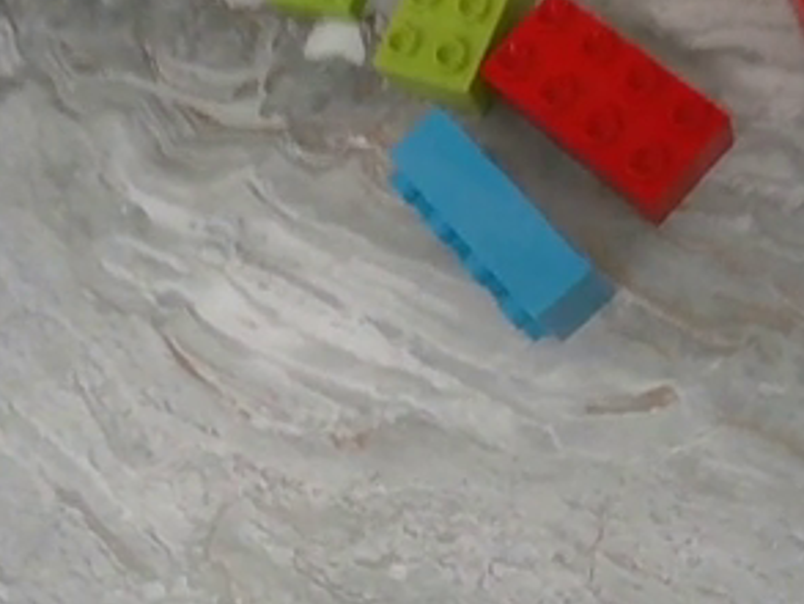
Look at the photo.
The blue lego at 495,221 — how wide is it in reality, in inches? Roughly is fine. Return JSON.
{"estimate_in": 1}
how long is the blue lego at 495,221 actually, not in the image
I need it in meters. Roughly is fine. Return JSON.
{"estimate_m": 0.07}
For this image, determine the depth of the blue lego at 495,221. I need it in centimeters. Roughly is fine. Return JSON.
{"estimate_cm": 28}
